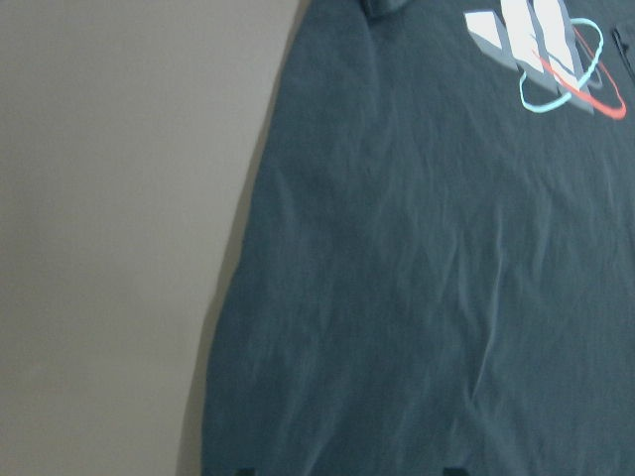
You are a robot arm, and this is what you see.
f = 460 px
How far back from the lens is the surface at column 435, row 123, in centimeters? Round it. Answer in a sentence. Relative to the camera, the surface at column 435, row 123 sits at a depth of 34 centimeters.
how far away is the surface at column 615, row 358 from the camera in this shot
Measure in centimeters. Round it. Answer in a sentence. Looking through the camera, the surface at column 615, row 358 is about 40 centimeters away.
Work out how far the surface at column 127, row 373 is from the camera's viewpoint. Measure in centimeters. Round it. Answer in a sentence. The camera is separated from the surface at column 127, row 373 by 22 centimeters.
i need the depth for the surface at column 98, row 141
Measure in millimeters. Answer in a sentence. In this image, the depth of the surface at column 98, row 141 is roughly 233 millimeters.
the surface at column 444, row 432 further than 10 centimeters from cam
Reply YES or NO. YES
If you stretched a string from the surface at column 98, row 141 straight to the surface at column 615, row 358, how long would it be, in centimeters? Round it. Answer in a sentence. The surface at column 98, row 141 and the surface at column 615, row 358 are 43 centimeters apart.
